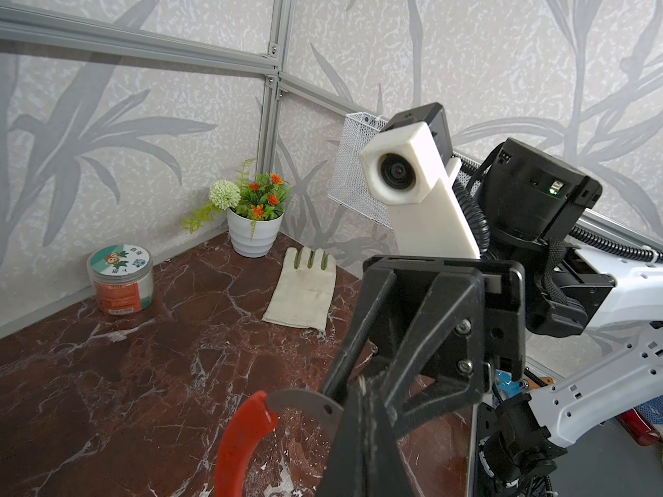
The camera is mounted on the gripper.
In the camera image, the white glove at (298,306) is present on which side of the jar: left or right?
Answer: right
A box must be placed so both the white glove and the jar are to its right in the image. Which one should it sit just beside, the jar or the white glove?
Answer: the jar
